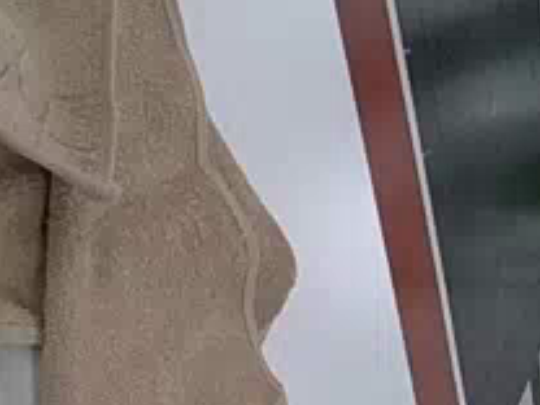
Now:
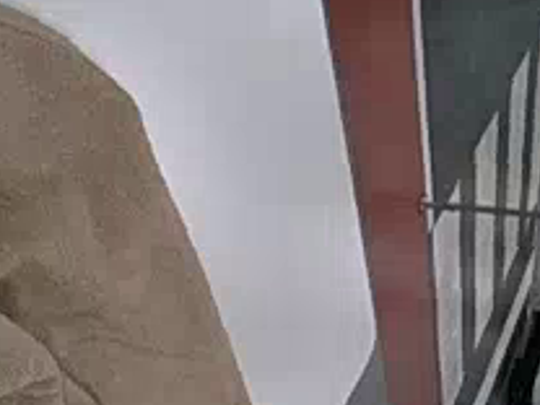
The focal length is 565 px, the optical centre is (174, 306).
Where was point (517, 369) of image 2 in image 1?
out of view
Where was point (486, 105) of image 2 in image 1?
[518, 376]
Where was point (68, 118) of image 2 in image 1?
out of view
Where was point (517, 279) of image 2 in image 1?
out of view
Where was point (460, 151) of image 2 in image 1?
out of view
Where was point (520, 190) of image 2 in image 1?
out of view
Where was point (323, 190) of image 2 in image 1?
out of view
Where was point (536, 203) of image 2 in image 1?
out of view
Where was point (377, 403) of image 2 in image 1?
out of view
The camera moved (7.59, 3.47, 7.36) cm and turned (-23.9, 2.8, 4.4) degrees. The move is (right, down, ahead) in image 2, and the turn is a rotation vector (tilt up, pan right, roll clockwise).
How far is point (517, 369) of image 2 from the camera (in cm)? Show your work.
In image 1: out of view, so can't triangulate
Estimated depth ≈ 767.9 cm
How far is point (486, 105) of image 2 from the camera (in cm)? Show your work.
In image 1: (518, 376)
Lens distortion: small
Corrected for the turn = (518, 376) rotated by (23.9, -2.8, -4.4) degrees = (491, 110)
Shift in x = 491 - 486 = 5 px, too small to triangulate
Estimated depth ≈ 405.7 cm
